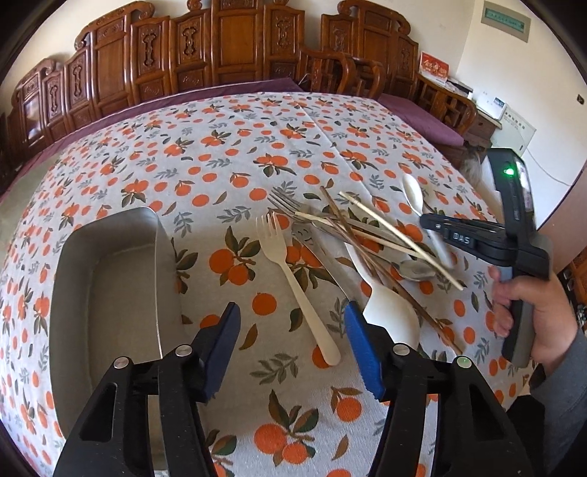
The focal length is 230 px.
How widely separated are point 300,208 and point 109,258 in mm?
231

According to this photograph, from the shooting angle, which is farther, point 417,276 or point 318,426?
point 417,276

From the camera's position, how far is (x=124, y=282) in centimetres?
18.0

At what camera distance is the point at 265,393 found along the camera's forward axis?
0.147 metres

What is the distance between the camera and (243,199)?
0.259 m

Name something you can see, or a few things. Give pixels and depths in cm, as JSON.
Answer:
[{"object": "large white spoon", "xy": [389, 311], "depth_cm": 15.5}, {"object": "cream fork", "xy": [293, 285], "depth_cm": 20.0}, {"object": "grey metal tray", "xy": [109, 293], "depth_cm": 17.1}]

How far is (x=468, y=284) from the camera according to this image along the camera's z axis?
0.220 meters

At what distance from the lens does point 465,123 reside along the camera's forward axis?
842 millimetres

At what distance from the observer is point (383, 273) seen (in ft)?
0.713

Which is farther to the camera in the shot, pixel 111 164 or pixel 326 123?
pixel 326 123

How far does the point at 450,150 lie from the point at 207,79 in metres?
1.295

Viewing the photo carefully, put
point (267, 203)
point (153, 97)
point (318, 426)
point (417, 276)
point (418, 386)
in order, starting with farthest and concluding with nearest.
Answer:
point (153, 97) > point (267, 203) > point (417, 276) > point (318, 426) > point (418, 386)

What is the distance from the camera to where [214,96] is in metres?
0.768

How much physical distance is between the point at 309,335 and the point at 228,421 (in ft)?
0.325

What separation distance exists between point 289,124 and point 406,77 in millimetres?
1334

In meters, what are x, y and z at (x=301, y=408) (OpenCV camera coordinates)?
(0.006, 0.122, 0.142)

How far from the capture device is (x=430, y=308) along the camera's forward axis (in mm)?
200

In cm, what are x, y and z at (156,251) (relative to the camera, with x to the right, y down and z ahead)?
(-10.2, 0.1, 14.7)
